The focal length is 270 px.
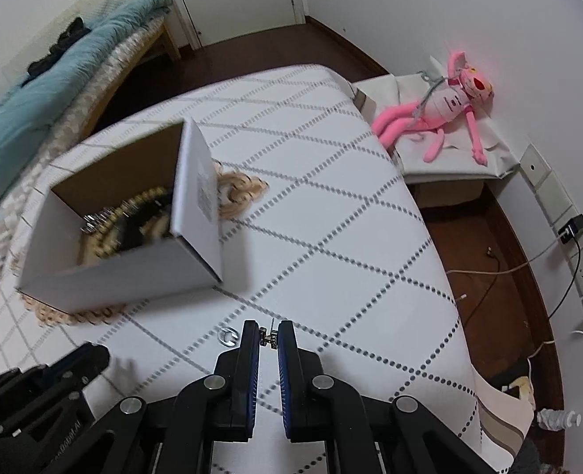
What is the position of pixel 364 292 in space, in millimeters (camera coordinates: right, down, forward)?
(50, 37, 178)

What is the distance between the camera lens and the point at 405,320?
164 millimetres

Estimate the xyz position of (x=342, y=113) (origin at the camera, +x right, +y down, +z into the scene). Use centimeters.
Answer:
(5.9, -13.9, 28.0)

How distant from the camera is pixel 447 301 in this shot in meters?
0.165

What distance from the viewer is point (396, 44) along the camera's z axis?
825 mm

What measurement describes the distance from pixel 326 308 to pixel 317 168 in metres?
0.127

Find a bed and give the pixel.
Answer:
(49,74)

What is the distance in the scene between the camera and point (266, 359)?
16.3 cm

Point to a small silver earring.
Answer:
(268, 338)

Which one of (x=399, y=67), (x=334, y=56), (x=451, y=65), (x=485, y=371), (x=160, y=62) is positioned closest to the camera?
(x=485, y=371)

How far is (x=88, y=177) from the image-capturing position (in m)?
0.206

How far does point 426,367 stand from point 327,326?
0.073 m

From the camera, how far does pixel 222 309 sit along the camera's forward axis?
18.4 centimetres

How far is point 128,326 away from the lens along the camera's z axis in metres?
0.183

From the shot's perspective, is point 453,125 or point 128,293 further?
point 453,125

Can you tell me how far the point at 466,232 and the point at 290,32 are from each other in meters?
1.861

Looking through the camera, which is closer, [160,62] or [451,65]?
[451,65]

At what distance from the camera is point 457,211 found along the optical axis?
69.0cm

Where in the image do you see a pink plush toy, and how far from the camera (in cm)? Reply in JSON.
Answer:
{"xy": [438, 109], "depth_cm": 57.3}

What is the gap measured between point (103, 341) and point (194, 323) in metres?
0.093
